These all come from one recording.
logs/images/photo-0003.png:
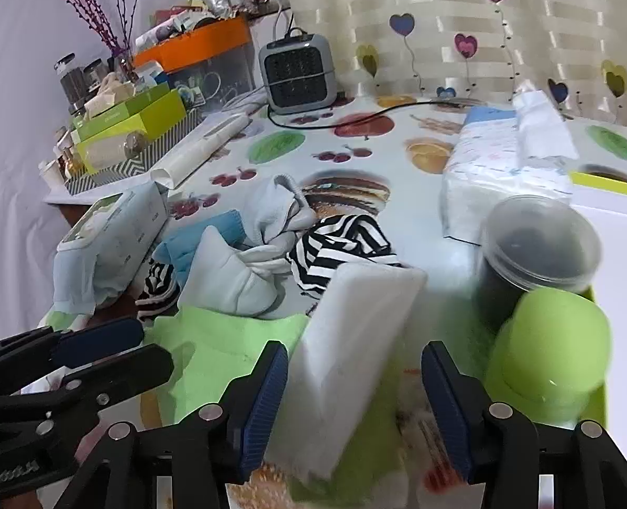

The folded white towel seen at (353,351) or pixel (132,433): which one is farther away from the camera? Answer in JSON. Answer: {"estimate": "folded white towel seen at (353,351)"}
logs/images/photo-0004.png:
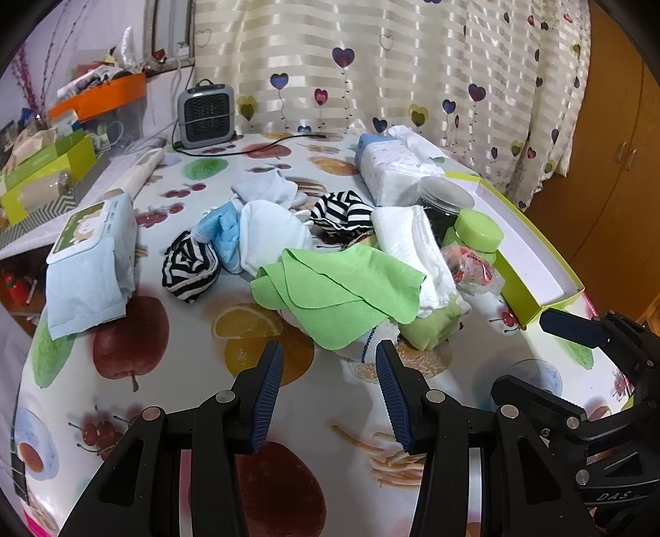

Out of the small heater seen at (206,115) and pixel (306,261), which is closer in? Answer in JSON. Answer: {"estimate": "pixel (306,261)"}
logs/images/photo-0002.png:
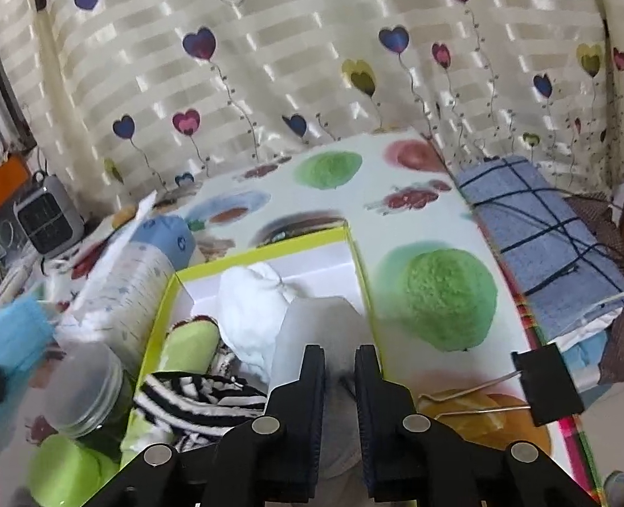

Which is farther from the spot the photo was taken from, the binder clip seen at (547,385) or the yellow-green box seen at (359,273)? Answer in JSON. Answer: {"estimate": "yellow-green box"}
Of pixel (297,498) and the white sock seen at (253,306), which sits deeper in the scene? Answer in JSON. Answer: {"estimate": "white sock seen at (253,306)"}
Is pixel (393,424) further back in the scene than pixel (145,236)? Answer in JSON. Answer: {"estimate": false}
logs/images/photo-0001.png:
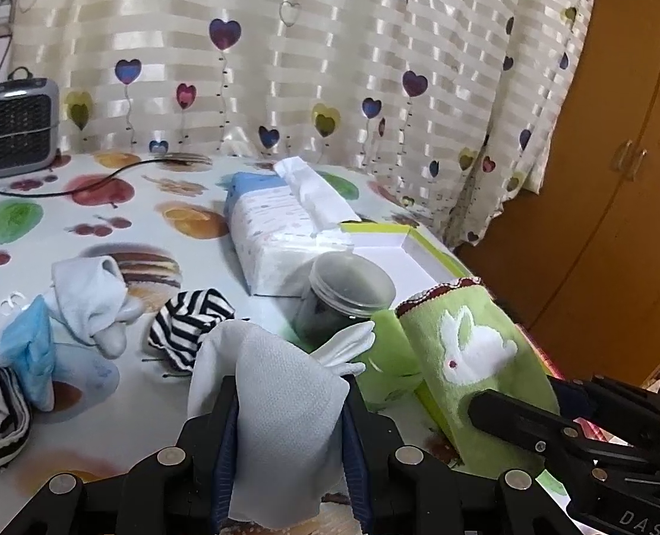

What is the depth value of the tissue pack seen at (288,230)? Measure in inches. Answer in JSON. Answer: {"estimate_in": 11.9}
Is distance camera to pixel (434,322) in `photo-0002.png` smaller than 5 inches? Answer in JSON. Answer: {"estimate": false}
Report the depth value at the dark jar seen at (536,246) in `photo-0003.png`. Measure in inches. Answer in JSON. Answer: {"estimate_in": 5.2}
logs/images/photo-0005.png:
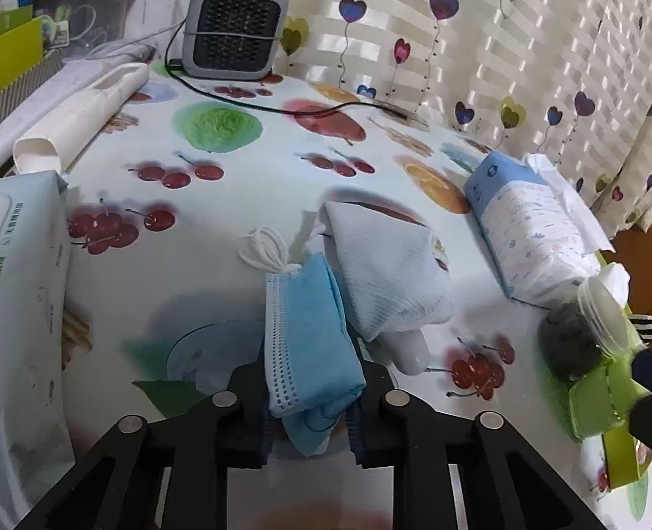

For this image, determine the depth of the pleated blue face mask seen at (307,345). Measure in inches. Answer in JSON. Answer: {"estimate_in": 3.6}
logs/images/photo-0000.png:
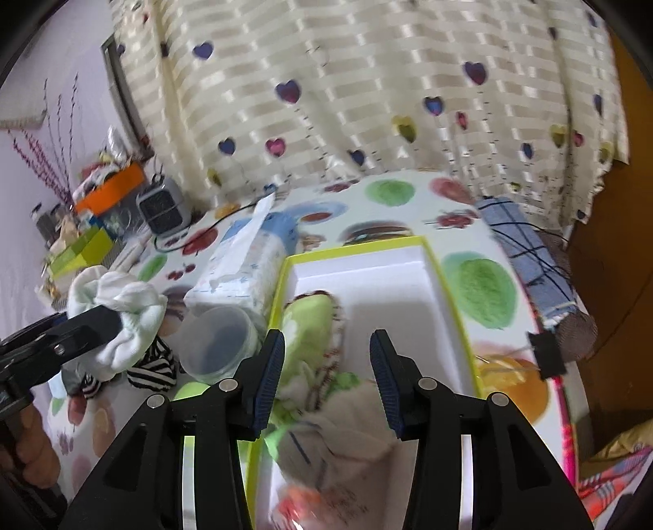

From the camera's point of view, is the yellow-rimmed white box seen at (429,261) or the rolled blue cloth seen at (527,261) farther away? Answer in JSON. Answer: {"estimate": "rolled blue cloth"}
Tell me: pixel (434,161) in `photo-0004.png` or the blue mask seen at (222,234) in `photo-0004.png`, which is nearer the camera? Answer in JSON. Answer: {"estimate": "blue mask seen at (222,234) in `photo-0004.png`"}
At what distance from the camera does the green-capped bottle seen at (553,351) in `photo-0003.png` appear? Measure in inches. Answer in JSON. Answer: {"estimate_in": 3.7}
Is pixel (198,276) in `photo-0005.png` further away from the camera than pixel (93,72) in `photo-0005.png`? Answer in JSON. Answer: {"estimate": false}
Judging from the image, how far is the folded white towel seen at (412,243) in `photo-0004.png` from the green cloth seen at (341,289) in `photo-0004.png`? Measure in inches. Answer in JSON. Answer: {"estimate_in": 3.0}
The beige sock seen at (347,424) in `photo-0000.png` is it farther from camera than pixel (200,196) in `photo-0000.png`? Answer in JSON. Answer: {"estimate": false}
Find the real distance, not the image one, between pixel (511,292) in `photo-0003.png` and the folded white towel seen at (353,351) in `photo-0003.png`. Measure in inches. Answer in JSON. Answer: {"estimate_in": 3.4}
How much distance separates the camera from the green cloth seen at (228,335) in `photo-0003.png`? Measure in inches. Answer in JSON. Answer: {"estimate_in": 6.4}
